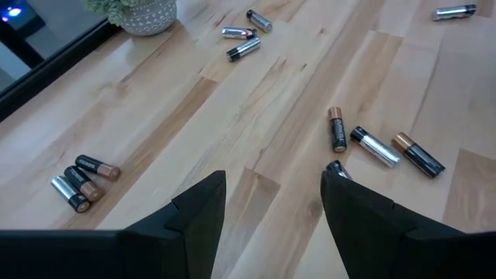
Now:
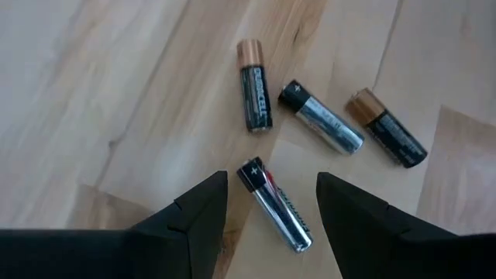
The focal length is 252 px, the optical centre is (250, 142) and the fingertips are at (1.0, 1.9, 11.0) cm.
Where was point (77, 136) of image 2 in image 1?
[245, 146]
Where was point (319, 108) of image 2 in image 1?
[372, 140]
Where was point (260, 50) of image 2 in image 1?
[340, 112]
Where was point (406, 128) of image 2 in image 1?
[428, 152]
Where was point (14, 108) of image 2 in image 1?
[219, 132]
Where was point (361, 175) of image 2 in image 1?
[402, 181]
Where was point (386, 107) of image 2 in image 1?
[415, 142]
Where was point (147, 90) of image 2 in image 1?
[280, 128]
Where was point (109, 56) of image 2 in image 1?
[264, 112]
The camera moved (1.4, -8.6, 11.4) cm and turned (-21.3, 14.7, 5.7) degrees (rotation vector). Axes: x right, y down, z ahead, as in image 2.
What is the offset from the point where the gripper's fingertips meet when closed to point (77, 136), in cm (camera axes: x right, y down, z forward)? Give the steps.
Match in image 1: (245, 146)
Lens distortion: small
Corrected for the turn = (245, 146) rotated by (21.3, -14.7, -5.7) degrees = (171, 50)
Shift in x = 171 - 77 = 94 px
Pixels from centre = 171 - 250 = -79 px
Depth = (focal length · move right - pixels from centre · move ahead) / shift = (252 · 1.4 - (-79) · 11.4) / 94 = (352.8 - (-900.6)) / 94 = 1253.4 / 94 = 13.3 cm
Right of the camera ≈ -9.3 cm
Down from the camera ≈ -0.3 cm
Offset = (right, down, depth) - fingertips = (-9.3, -0.3, 13.3) - (1.0, 1.9, 11.0) = (-10.3, -2.2, 2.3) cm
Between the fingers? no
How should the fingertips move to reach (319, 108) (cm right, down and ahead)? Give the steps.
Match in image 1: (372, 140)
Lens distortion: small
Corrected for the turn = (372, 140) rotated by (21.3, -14.7, -5.7) degrees = (300, 36)
Shift in y = 36 - 108 = -72 px
Pixels from centre = 36 - 142 = -106 px
Depth = (focal length · move down - pixels from centre · move ahead) / shift = (252 · (-8.6) - (-106) · 11.4) / (-72) = (-2167.2 - (-1208.4)) / (-72) = -958.8 / (-72) = 13.3 cm
Right of the camera = (x - centre x) · depth / focal length = (319 - 250) · 13.3 / 252 = 3.6 cm
Down from the camera = (y - centre y) · depth / focal length = (108 - 142) · 13.3 / 252 = -1.8 cm
Offset = (right, down, depth) - fingertips = (3.6, -1.8, 13.3) - (1.0, 1.9, 11.0) = (2.6, -3.7, 2.3) cm
Between the fingers? no
